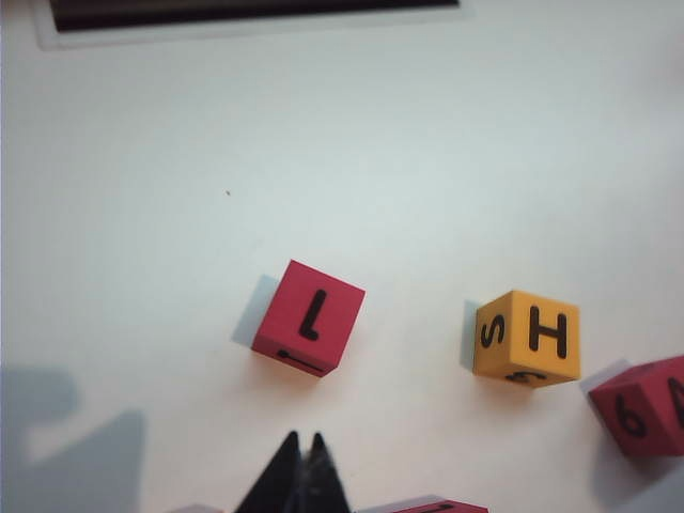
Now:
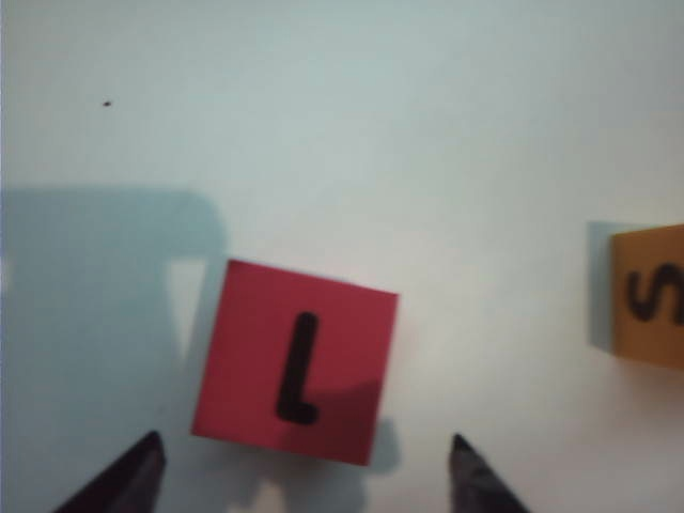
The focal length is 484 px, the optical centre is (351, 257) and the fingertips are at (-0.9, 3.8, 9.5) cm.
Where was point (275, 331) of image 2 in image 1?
[305, 295]
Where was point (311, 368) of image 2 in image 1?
[319, 315]
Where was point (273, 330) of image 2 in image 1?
[304, 294]
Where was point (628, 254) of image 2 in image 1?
[483, 316]
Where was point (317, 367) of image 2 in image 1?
[322, 315]
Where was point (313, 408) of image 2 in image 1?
[317, 334]
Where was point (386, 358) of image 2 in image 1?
[354, 319]
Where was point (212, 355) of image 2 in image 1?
[274, 300]
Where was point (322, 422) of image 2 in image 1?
[319, 341]
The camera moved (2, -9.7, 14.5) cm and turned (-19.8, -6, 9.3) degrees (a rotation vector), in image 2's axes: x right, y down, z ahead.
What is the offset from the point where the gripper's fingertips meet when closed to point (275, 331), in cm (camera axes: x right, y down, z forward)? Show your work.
Same point in image 1: (305, 295)
Lens distortion: small
Corrected for the turn = (305, 295) rotated by (19.8, 6, -9.3) degrees = (348, 128)
Disparity in y = 128 − 331 = -203 px
Pixels from centre = 128 − 257 = -129 px
Depth = (focal length × move down − pixels from centre × move ahead) ÷ disparity = (484 × (-9.7) − (-129) × 14.5) ÷ (-203) = (-4694.8 − (-1870.5)) ÷ (-203) = -2824.3 ÷ (-203) = 13.9 cm
Right of the camera = (x − centre x) × depth ÷ focal length = (275 − 351) × 13.9 ÷ 484 = -2.2 cm
Down from the camera = (y − centre y) × depth ÷ focal length = (331 − 257) × 13.9 ÷ 484 = 2.1 cm
Offset = (right, down, depth) − fingertips = (-2.2, 2.1, 13.9) − (-0.9, 3.8, 9.5) = (-1.3, -1.7, 4.4) cm
Between the fingers? no
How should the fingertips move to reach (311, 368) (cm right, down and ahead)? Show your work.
Same point in image 1: (319, 315)
Lens distortion: small
Corrected for the turn = (319, 315) rotated by (19.8, 6, -9.3) degrees = (366, 147)
Disparity in y = 147 − 368 = -221 px
Pixels from centre = 147 − 257 = -110 px
Depth = (focal length × move down − pixels from centre × move ahead) ÷ disparity = (484 × (-9.7) − (-110) × 14.5) ÷ (-221) = (-4694.8 − (-1595)) ÷ (-221) = -3099.8 ÷ (-221) = 14.0 cm
Right of the camera = (x − centre x) × depth ÷ focal length = (311 − 351) × 14.0 ÷ 484 = -1.2 cm
Down from the camera = (y − centre y) × depth ÷ focal length = (368 − 257) × 14.0 ÷ 484 = 3.2 cm
Offset = (right, down, depth) − fingertips = (-1.2, 3.2, 14.0) − (-0.9, 3.8, 9.5) = (-0.3, -0.6, 4.5) cm
Between the fingers? no
